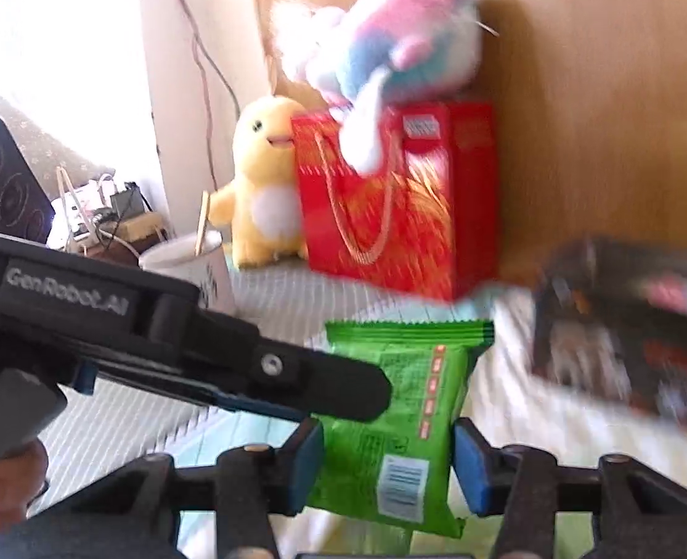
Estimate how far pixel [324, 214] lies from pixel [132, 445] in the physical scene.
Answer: Estimated: 331 mm.
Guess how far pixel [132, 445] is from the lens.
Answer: About 300 mm from the camera.
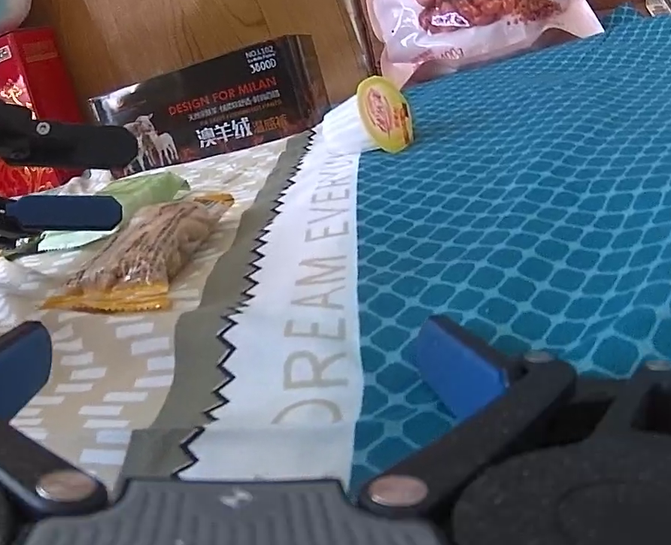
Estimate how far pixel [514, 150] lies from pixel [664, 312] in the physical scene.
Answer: Estimated: 150 mm.
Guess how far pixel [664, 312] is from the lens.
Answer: About 124 mm from the camera.
